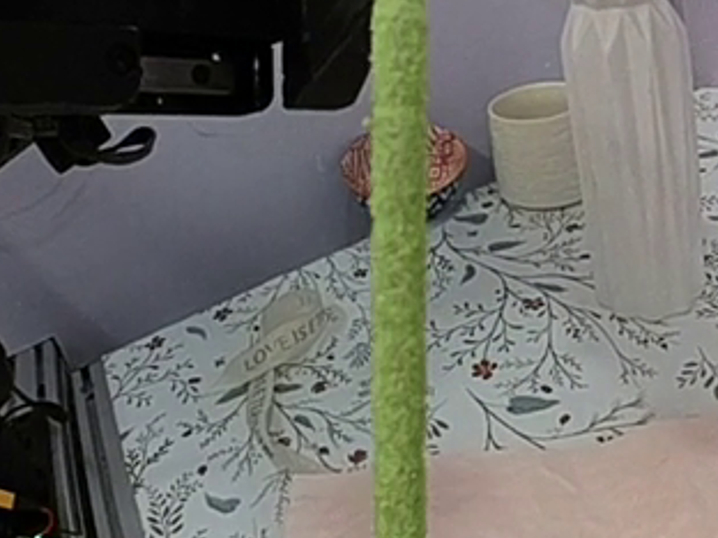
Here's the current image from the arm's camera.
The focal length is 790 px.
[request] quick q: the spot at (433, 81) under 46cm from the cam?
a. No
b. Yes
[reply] a
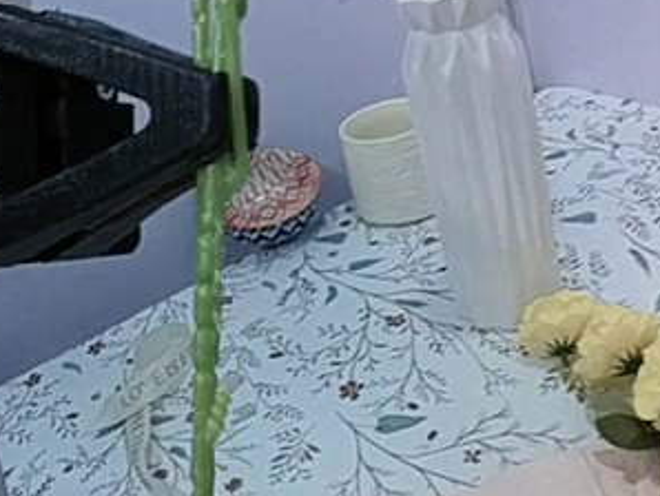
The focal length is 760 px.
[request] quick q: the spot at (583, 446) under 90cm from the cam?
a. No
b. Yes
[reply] b
